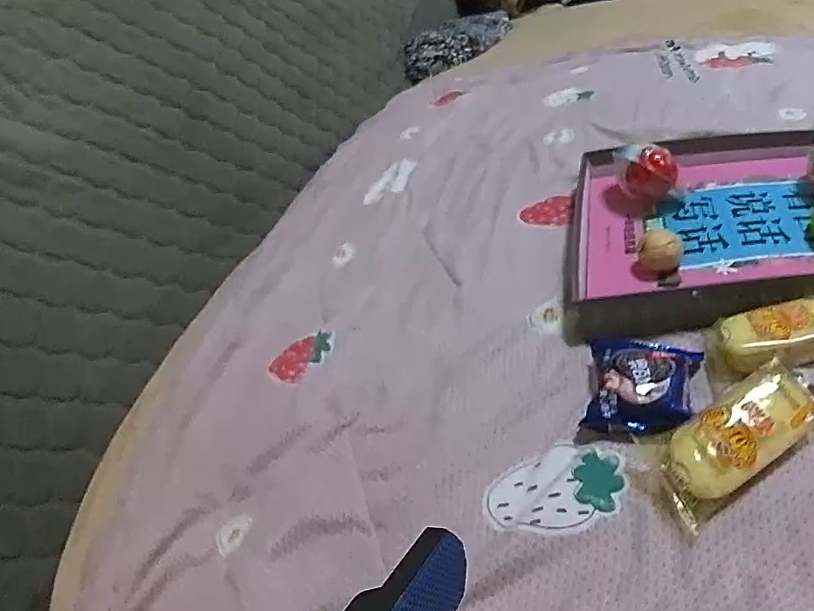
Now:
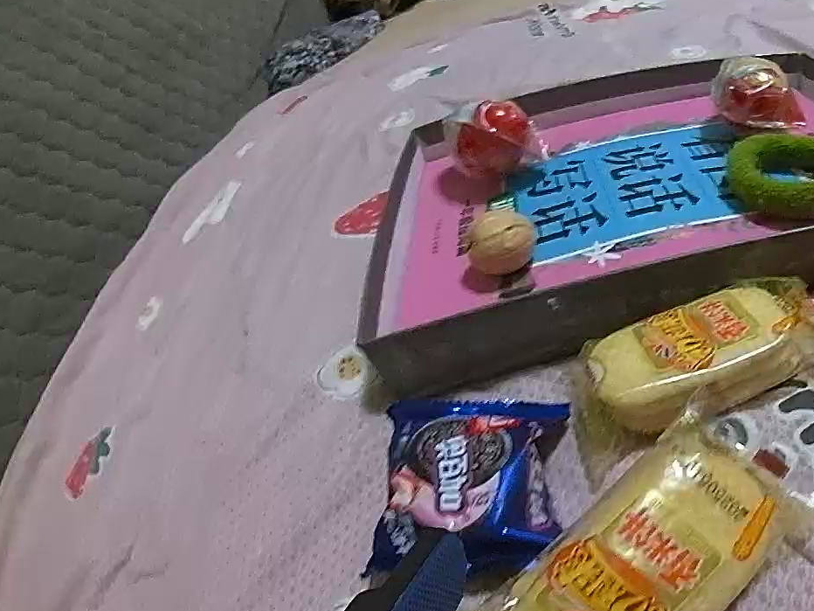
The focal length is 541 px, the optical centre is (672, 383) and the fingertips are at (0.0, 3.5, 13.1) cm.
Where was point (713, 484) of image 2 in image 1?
[783, 389]
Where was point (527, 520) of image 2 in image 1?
[681, 405]
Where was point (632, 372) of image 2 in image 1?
[745, 336]
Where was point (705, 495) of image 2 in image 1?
[779, 394]
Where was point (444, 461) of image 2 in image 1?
[635, 370]
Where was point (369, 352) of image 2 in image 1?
[575, 308]
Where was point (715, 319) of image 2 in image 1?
[793, 315]
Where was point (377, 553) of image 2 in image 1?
[588, 416]
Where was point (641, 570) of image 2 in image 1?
[746, 423]
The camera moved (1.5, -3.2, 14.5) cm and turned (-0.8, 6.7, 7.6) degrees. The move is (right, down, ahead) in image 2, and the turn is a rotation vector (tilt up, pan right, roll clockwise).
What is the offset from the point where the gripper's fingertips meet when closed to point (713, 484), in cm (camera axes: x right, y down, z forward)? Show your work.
In image 1: (783, 389)
Lens distortion: small
Corrected for the turn = (783, 389) rotated by (0.8, -6.7, -7.6) degrees = (718, 371)
Shift in y = 371 - 484 = -113 px
Pixels from centre = 371 - 383 = -12 px
Depth = (focal length · move down - pixels from centre · move ahead) / shift = (541 · (-3.2) - (-12) · 14.5) / (-113) = (-1731.2 - (-174)) / (-113) = -1557.2 / (-113) = 13.8 cm
Right of the camera = (x - centre x) · depth / focal length = (713 - 672) · 13.8 / 541 = 1.0 cm
Down from the camera = (y - centre y) · depth / focal length = (484 - 383) · 13.8 / 541 = 2.6 cm
Offset = (right, down, depth) - fingertips = (1.0, 2.6, 13.8) - (0.0, 3.5, 13.1) = (1.0, -0.9, 0.7) cm
Would the fingertips close on that exact spot? maybe
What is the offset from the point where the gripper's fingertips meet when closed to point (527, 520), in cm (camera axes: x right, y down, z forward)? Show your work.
In image 1: (681, 405)
Lens distortion: small
Corrected for the turn = (681, 405) rotated by (0.8, -6.7, -7.6) degrees = (620, 400)
Shift in y = 400 - 520 = -120 px
Pixels from centre = 400 - 383 = 17 px
Depth = (focal length · move down - pixels from centre · move ahead) / shift = (541 · (-3.2) - 17 · 14.5) / (-120) = (-1731.2 - 246.5) / (-120) = -1977.7 / (-120) = 16.5 cm
Right of the camera ≈ -4.6 cm
Down from the camera ≈ 4.4 cm
Offset = (right, down, depth) - fingertips = (-4.6, 4.4, 16.5) - (0.0, 3.5, 13.1) = (-4.6, 0.9, 3.4) cm
Would the fingertips close on that exact spot? no
